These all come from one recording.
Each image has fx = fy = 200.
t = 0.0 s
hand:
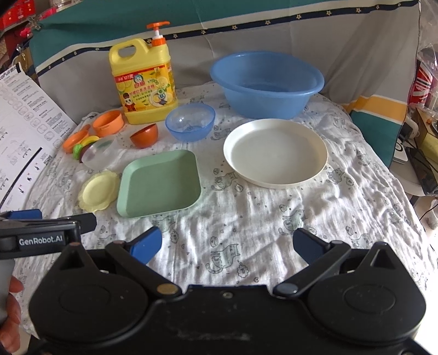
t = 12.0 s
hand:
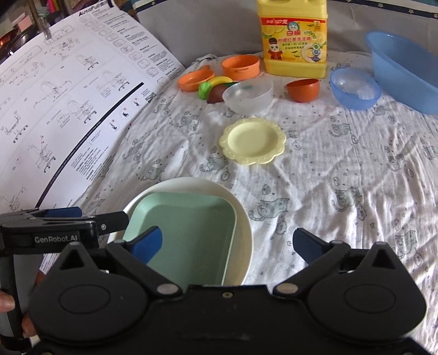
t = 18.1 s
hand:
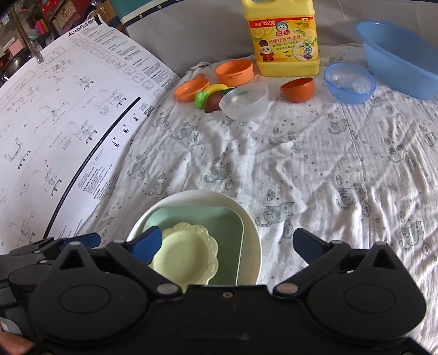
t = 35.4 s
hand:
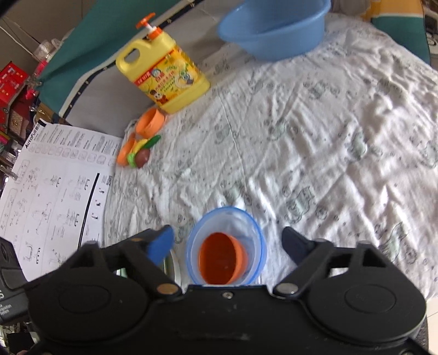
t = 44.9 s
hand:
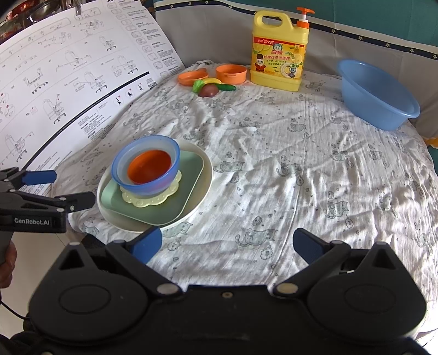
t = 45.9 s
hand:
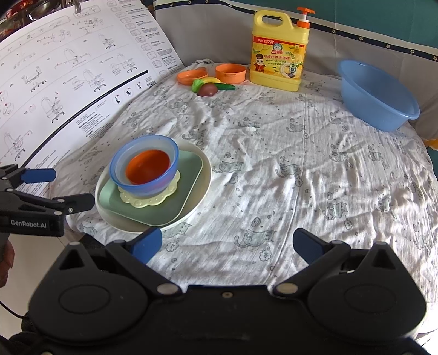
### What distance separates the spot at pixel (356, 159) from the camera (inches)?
It's about 13.6 inches away.

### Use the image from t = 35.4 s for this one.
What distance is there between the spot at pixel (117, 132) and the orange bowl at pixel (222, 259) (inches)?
About 30.1 inches, straight-line.

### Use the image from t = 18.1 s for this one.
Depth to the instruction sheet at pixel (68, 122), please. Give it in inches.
15.2 inches from the camera.

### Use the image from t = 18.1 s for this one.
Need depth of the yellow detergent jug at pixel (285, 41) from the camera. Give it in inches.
Estimated at 13.5 inches.

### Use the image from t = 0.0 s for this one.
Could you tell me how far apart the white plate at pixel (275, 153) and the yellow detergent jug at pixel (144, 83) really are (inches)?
Close to 13.4 inches.

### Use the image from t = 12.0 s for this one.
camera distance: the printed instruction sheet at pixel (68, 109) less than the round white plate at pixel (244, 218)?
No.

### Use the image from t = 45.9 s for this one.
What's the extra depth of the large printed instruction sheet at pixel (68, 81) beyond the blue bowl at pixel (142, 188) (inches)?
By about 5.5 inches.

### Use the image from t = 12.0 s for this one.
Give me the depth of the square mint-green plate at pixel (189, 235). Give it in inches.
It's 9.0 inches away.

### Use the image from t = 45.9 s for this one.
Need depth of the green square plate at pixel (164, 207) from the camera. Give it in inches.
Around 10.4 inches.

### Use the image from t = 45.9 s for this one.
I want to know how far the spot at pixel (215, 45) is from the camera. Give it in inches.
25.3 inches, roughly.

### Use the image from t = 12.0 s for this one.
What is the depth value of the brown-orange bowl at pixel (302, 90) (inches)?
12.2 inches, roughly.

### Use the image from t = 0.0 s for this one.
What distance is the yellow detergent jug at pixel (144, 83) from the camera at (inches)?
About 16.4 inches from the camera.

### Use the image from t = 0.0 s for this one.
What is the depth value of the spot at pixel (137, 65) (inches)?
Around 15.1 inches.

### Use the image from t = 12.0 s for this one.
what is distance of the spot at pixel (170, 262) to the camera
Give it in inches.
That's 8.5 inches.

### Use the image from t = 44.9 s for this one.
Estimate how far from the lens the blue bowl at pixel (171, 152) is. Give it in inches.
The depth is 11.1 inches.

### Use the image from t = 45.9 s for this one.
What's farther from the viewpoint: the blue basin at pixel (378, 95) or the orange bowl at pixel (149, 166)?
The blue basin is the more distant one.

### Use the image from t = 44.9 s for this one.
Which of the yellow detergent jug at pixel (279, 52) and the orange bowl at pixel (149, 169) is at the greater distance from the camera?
The yellow detergent jug, I'd say.

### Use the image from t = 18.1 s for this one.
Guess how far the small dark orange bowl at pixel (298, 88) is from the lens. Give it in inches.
Its depth is about 12.2 inches.

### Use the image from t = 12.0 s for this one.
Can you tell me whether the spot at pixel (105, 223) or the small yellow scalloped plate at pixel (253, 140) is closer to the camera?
the spot at pixel (105, 223)

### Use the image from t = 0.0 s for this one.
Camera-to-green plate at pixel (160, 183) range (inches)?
The green plate at pixel (160, 183) sits about 13.4 inches away.

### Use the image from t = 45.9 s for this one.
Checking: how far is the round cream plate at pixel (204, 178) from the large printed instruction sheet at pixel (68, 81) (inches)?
About 19.4 inches.

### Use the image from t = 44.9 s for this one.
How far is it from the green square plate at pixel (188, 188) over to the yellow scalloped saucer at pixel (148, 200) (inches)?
About 2.4 inches.

